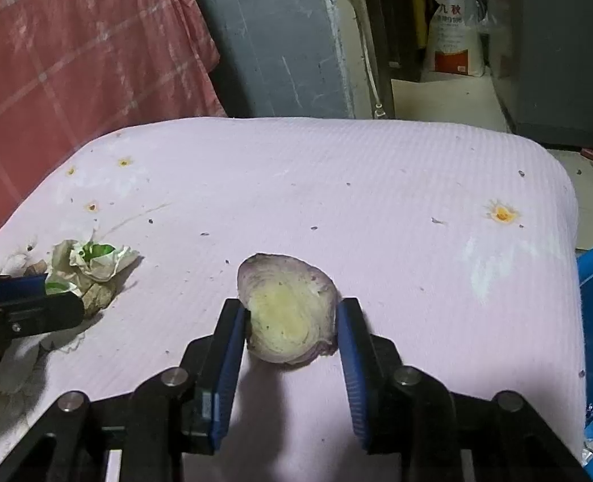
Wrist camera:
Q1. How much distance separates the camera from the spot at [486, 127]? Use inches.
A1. 37.9 inches

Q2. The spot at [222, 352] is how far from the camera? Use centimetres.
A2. 8.9 centimetres

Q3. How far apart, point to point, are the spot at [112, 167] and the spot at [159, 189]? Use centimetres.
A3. 7.0 centimetres

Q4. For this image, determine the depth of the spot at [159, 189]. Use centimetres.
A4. 23.2 centimetres

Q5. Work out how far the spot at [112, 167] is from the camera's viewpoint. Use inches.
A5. 10.3 inches

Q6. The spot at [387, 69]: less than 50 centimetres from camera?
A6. no

